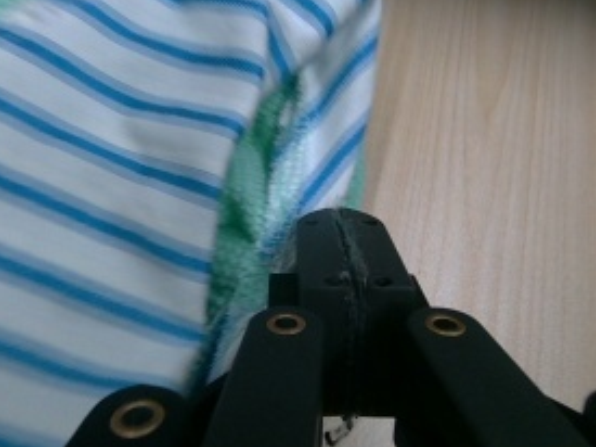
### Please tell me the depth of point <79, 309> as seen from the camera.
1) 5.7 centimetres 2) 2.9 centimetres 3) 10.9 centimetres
3)

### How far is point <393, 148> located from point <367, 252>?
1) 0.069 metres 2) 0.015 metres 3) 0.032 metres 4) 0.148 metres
1)

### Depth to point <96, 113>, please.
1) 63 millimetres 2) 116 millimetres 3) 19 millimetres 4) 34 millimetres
2)

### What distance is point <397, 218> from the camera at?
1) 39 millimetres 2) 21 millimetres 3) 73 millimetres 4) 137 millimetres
4)

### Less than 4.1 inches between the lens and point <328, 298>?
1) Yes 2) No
1)

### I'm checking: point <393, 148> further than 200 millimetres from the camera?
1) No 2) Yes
1)

